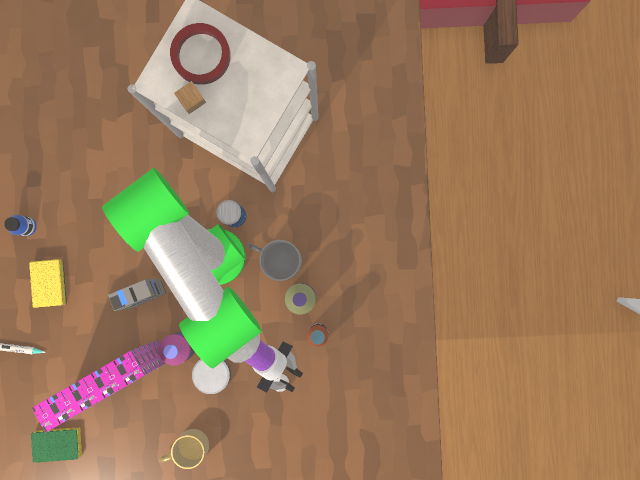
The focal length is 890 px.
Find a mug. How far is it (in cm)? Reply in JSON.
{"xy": [279, 259], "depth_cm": 202.3}
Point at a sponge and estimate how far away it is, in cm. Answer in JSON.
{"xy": [47, 283], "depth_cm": 199.2}
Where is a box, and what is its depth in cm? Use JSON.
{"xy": [137, 294], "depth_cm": 184.7}
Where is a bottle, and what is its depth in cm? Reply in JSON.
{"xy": [317, 334], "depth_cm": 187.8}
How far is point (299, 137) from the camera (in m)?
2.028
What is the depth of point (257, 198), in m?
2.032
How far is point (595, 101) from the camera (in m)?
2.752
